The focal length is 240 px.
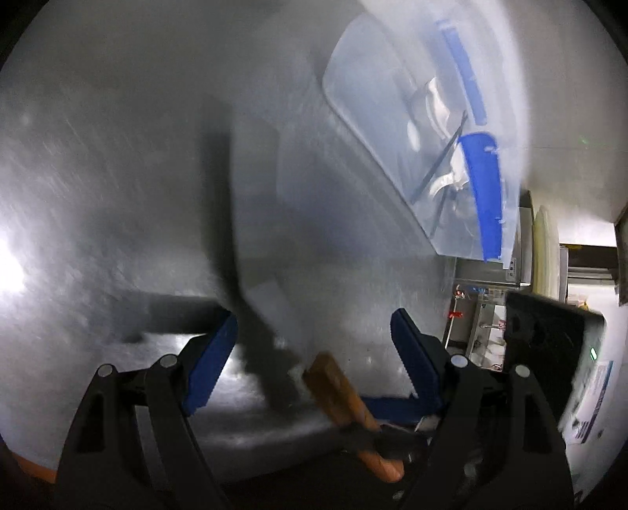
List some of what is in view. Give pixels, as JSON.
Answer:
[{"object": "blurred blade", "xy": [280, 311]}, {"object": "clear bin", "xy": [377, 118]}, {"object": "handle", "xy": [334, 388]}]

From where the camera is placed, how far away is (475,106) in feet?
1.072
